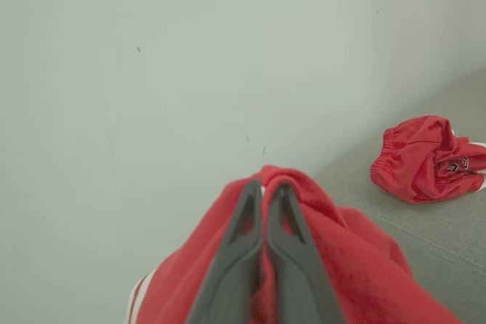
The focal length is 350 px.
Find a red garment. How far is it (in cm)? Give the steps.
Position in the image: (431, 168)
Endpoints: (383, 135), (475, 190)
Apparent size = sqrt((475 - 383)^2 + (190 - 135)^2) = 107 px
Actual size ≈ 15.1 cm
Distance from the camera = focal length * actual size / apparent size = 350 * 15.1 / 107 = 49.4 cm
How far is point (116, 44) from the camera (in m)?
0.50
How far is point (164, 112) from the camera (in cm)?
57.5
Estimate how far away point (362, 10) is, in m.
0.78
